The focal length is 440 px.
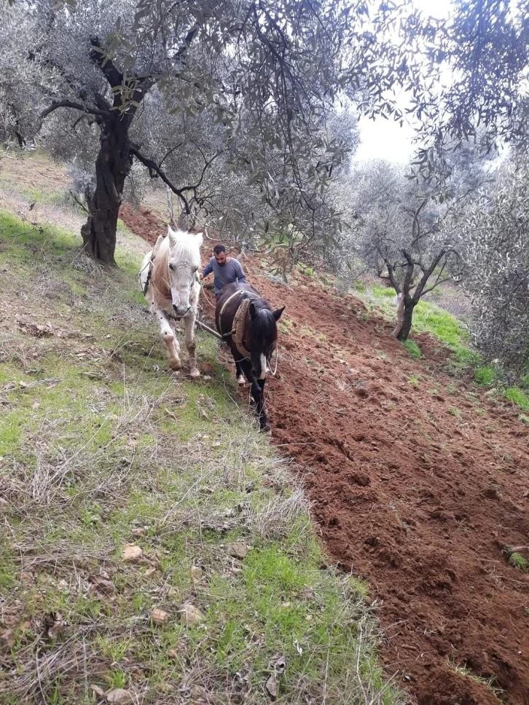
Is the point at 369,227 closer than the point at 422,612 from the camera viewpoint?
No

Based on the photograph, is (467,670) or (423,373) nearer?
(467,670)

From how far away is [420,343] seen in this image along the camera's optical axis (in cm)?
1397

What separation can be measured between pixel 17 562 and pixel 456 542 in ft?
13.1

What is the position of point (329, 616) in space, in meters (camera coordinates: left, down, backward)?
(-0.48, 1.95, -3.23)

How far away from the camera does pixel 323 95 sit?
397 centimetres

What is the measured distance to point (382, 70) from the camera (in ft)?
13.6

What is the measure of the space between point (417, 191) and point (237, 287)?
926cm

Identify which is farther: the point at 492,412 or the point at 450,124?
the point at 492,412

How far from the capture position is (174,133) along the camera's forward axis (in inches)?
408

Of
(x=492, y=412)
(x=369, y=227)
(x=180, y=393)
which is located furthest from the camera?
(x=369, y=227)

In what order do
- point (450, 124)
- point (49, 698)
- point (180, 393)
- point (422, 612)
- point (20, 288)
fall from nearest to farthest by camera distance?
point (49, 698) < point (422, 612) < point (450, 124) < point (180, 393) < point (20, 288)

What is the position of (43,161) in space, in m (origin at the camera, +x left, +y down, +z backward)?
(13.00, -11.25, -25.73)

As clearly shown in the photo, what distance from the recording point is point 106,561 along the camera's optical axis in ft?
9.88

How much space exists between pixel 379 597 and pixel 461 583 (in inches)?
34.7

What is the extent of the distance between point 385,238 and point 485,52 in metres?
10.3

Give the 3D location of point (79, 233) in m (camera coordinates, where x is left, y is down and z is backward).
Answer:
(5.58, -3.60, -13.21)

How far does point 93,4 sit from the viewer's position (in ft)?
24.9

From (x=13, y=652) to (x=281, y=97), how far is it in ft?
13.7

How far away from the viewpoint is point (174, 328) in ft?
24.2

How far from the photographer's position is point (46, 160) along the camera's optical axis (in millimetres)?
26016

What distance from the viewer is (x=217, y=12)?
3.10 metres

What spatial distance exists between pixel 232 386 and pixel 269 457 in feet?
6.14
